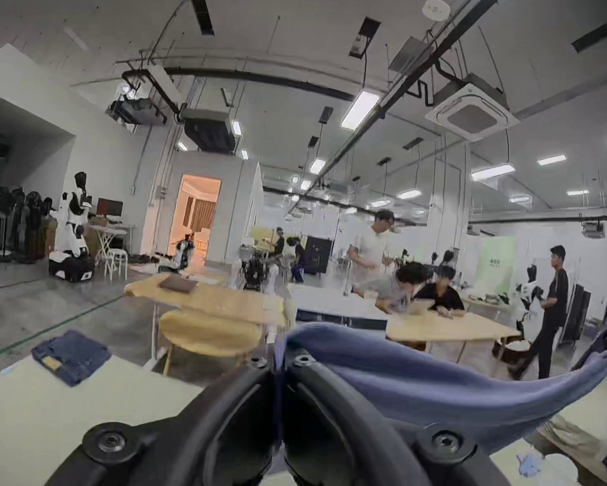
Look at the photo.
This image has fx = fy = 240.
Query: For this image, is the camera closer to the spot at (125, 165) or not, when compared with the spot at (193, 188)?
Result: yep
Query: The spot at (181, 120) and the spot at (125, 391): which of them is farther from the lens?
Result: the spot at (181, 120)
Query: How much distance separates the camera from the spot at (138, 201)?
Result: around 468 cm
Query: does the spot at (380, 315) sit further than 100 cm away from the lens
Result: yep
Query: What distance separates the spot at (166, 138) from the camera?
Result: around 480 cm
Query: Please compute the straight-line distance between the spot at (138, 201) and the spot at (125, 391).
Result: around 554 cm
